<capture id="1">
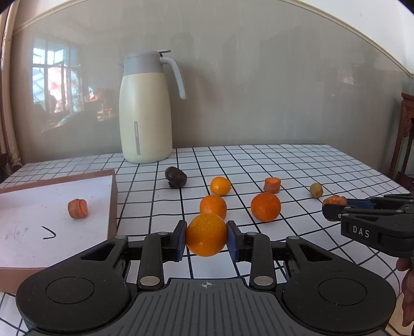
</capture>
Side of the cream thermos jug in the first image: left.
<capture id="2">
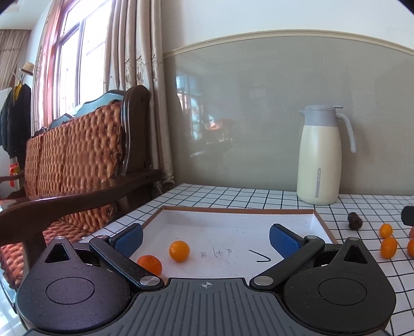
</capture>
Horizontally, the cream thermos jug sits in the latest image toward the right.
